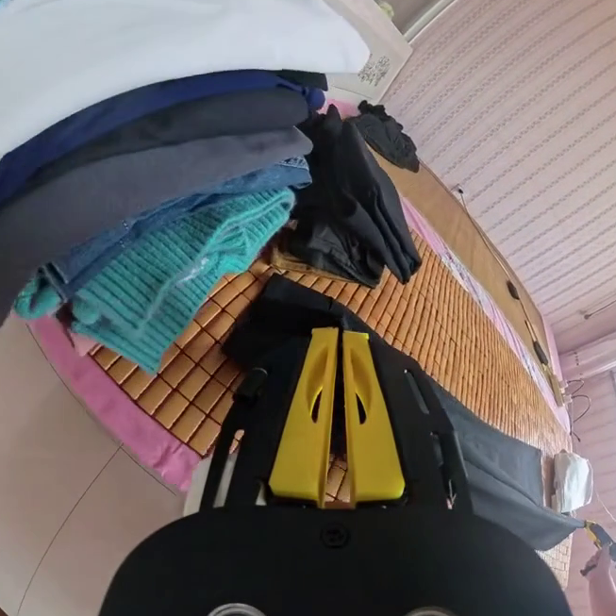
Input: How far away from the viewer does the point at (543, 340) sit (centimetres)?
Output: 137.2 cm
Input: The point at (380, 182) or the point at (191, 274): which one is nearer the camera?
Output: the point at (191, 274)
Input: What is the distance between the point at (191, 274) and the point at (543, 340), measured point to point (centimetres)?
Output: 209.7 cm
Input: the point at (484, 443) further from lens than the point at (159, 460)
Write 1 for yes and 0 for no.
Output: 1
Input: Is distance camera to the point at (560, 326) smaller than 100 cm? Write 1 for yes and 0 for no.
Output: 0
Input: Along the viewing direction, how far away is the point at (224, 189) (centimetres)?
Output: 22.6 cm
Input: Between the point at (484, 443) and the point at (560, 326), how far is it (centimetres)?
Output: 220.4 cm
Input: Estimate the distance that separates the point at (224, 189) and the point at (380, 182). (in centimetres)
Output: 28.9 cm
